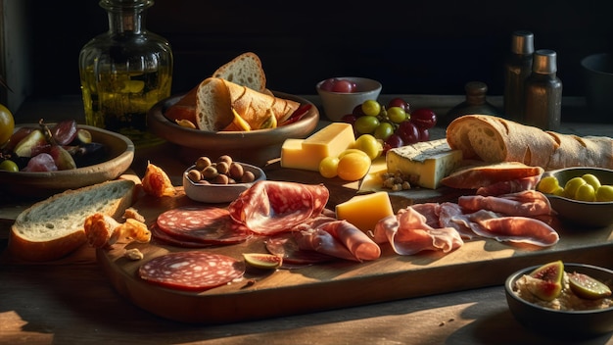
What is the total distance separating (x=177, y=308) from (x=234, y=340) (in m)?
0.16

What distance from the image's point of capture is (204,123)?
3.06 meters

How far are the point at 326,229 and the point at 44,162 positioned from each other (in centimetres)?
86

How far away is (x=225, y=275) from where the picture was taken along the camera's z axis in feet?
7.32

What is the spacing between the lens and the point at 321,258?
2320 millimetres

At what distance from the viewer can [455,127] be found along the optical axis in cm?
288

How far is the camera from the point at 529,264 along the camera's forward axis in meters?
2.37

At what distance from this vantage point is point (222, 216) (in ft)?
8.46

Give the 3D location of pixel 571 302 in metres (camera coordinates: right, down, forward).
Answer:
(0.54, 0.26, 2.07)

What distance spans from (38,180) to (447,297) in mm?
1124

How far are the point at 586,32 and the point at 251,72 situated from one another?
4.70 ft

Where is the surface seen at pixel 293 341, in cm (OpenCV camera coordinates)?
(-3, 35, 210)

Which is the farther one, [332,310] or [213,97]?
[213,97]

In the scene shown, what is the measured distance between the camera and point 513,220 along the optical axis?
2.46 m

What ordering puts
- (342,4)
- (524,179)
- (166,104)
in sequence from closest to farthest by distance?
(524,179) → (166,104) → (342,4)

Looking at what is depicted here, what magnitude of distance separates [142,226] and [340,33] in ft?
5.66

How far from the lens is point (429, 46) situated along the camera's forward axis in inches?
155

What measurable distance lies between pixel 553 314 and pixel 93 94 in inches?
69.4

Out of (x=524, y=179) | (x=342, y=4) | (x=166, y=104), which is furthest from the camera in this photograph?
(x=342, y=4)

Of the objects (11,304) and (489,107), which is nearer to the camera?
(11,304)

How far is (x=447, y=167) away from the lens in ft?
9.28

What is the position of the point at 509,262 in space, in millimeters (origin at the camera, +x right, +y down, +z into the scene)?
(466, 206, 2348)

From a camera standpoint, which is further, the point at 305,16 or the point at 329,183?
the point at 305,16
